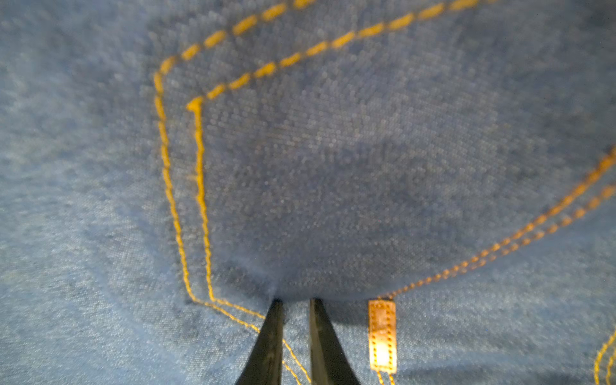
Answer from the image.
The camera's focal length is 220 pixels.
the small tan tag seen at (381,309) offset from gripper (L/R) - 1.4 in right
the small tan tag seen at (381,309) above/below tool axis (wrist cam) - 0.3 in up
